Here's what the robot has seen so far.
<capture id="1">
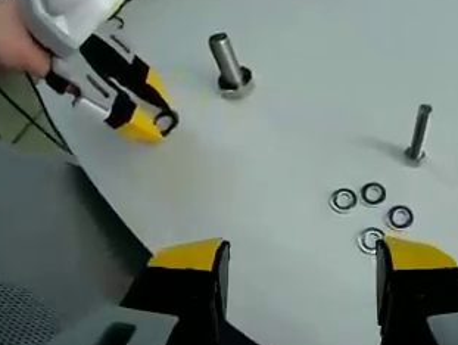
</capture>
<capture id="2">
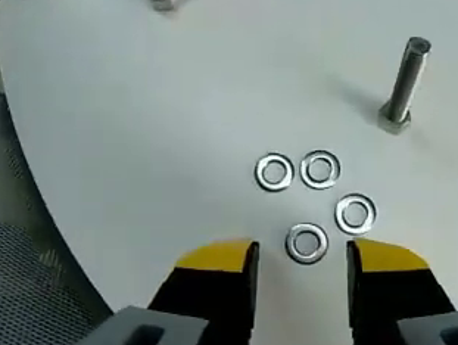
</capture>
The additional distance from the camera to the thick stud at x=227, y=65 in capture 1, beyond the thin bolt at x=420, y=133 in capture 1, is 9.8 cm.
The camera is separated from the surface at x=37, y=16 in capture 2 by 28.9 cm.
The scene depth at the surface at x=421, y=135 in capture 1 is 18.1 cm.
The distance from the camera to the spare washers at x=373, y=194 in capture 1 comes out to 21.2 cm.
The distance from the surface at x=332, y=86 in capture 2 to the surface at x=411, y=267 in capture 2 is 10.9 cm.
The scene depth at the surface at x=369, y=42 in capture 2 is 15.5 cm.
